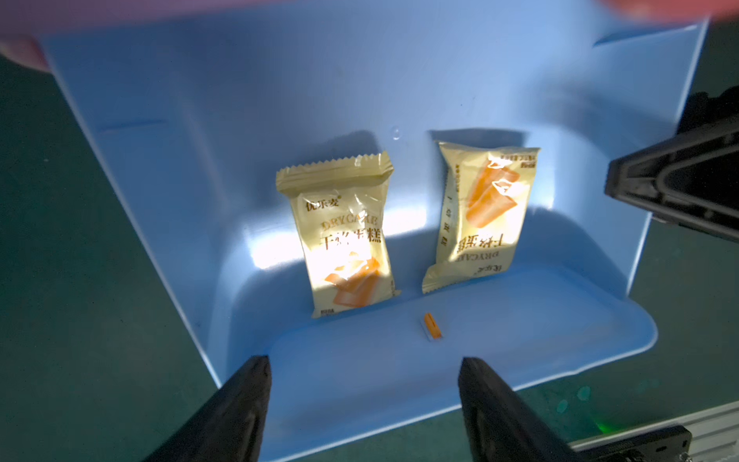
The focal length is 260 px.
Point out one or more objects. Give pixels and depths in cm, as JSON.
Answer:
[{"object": "drawer", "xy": [237, 118], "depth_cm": 14.2}]

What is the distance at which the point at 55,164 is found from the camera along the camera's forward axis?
0.556ft

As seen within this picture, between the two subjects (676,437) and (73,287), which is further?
(676,437)

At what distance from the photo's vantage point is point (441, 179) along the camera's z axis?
17.2cm

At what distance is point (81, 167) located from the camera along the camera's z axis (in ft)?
0.56

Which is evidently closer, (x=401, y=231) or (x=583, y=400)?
(x=401, y=231)

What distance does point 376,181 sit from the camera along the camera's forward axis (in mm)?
142

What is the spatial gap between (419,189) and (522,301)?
9.5 centimetres

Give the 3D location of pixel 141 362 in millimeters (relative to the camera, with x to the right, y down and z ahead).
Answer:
(-185, 100, 213)

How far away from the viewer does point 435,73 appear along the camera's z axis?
5.87 inches

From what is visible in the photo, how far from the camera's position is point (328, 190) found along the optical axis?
0.14 metres

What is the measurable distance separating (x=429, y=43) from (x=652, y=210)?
0.13 metres

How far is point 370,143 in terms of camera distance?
0.518ft

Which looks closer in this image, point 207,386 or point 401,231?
point 401,231

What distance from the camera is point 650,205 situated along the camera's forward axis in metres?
0.11

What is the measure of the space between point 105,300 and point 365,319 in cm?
19.7

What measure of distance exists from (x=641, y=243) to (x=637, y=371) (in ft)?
0.83

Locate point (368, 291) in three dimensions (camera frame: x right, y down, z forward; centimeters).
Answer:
(-0.1, 3.7, 17.3)
